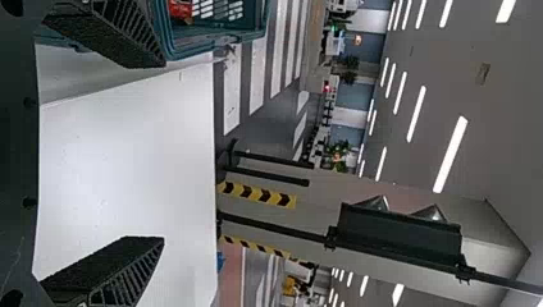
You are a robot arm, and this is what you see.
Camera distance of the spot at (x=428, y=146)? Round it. 495 cm
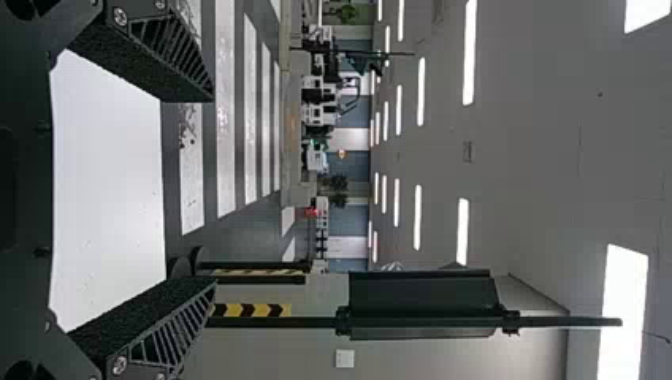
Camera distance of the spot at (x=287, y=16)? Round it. 639 cm
